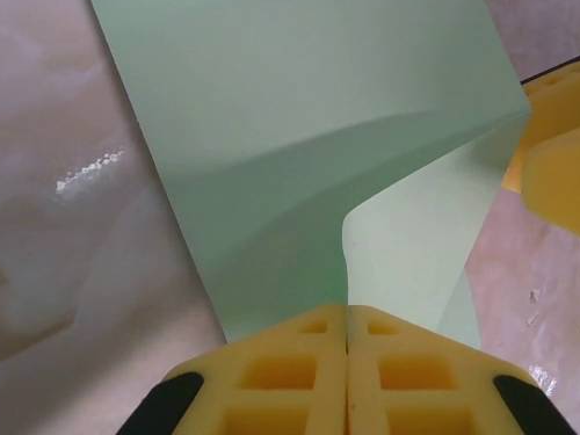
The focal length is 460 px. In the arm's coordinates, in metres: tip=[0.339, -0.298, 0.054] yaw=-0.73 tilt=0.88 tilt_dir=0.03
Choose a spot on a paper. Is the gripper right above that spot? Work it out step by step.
Paper: at (302, 37)
Where the gripper would land: (260, 300)
Error right in the picture: about 0.010 m
Error up in the picture: about 0.075 m
Picture right, in the arm's axes = (cos(yaw), sin(yaw)) = (cos(-0.73), sin(-0.73)) = (0.745, -0.667)
Picture up, in the arm's axes = (-sin(yaw), cos(yaw)) = (0.667, 0.745)
Move = error right * picture right + error up * picture up = 0.010 * (0.745, -0.667) + 0.075 * (0.667, 0.745) = (0.057, 0.049) m
Goal = tip + move = (0.339, -0.298) + (0.057, 0.049) = (0.396, -0.249) m
Distance to move = sqrt(0.057^2 + 0.049^2) = 0.075 m
Lined up (within 0.02 m)? 0.075 >= 0.02, so no
